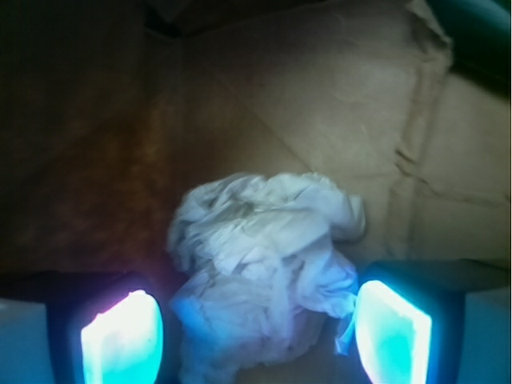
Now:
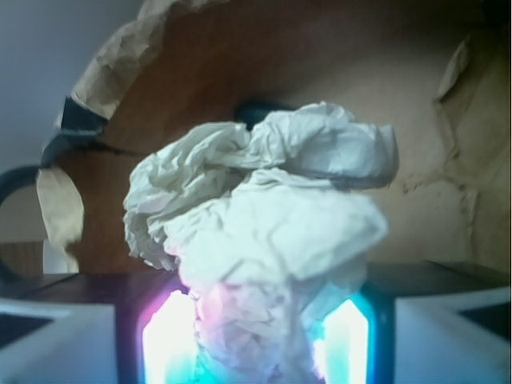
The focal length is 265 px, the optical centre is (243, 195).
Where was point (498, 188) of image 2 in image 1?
out of view
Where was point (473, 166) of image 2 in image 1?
out of view
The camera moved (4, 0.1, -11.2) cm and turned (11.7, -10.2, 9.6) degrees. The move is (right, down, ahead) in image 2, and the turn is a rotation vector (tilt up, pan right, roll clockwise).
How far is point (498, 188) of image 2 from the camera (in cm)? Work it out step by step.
Same point in image 1: out of view, so can't triangulate
Estimated depth ~ 11.3 cm
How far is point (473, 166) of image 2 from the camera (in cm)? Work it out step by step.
Same point in image 1: out of view, so can't triangulate
Estimated depth ~ 11.9 cm
